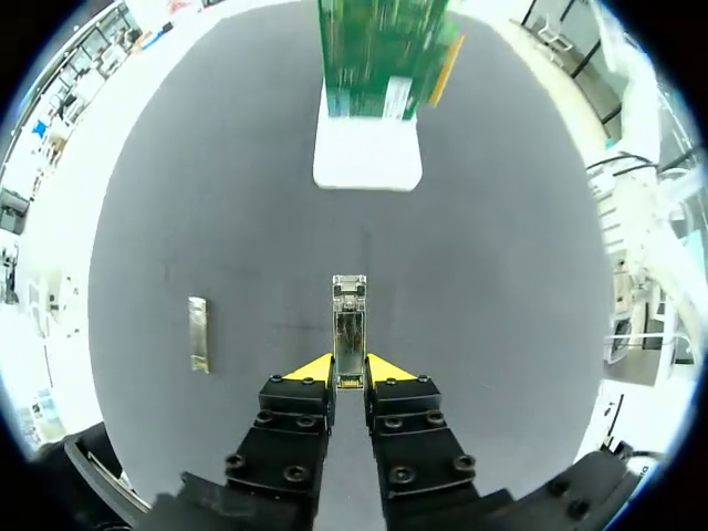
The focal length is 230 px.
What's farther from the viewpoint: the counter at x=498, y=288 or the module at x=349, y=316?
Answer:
the counter
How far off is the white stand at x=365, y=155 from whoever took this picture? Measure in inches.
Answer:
about 6 in
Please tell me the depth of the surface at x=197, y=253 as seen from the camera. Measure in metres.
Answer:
about 0.16 m
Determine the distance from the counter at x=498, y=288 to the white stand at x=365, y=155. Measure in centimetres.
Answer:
about 15 cm
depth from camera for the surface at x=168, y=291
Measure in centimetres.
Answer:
about 15 cm
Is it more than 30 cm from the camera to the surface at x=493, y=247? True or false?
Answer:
false
